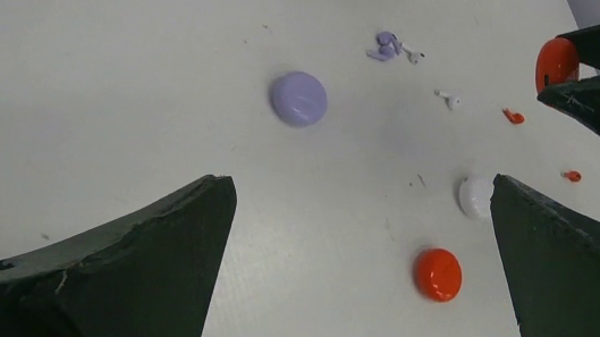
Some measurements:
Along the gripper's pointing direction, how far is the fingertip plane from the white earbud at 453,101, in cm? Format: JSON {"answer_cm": 27.6}
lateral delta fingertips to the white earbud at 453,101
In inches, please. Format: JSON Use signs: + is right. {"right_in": 4.2}
